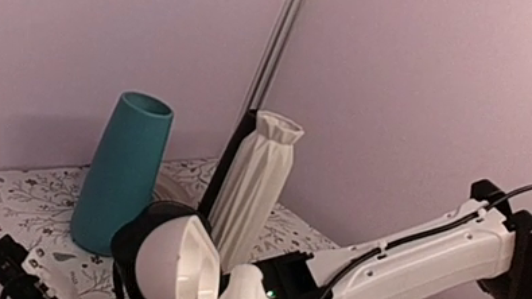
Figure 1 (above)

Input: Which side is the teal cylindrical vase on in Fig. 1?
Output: left
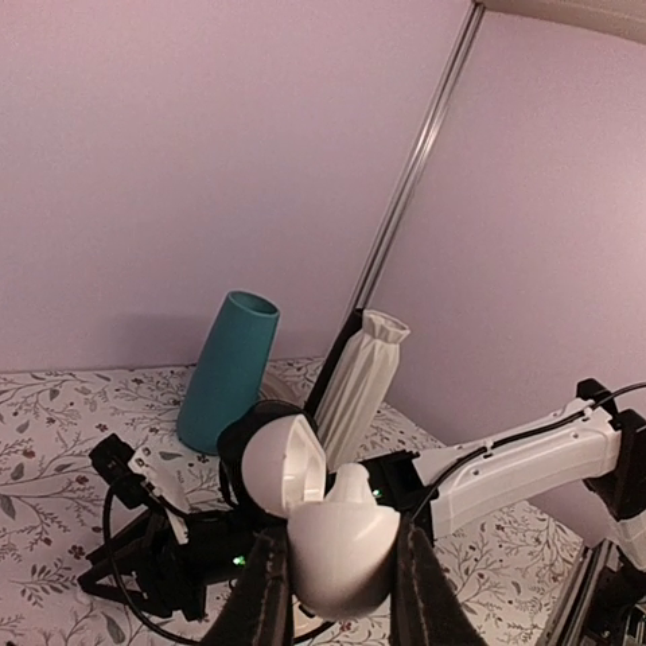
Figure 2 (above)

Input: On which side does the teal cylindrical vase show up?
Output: left
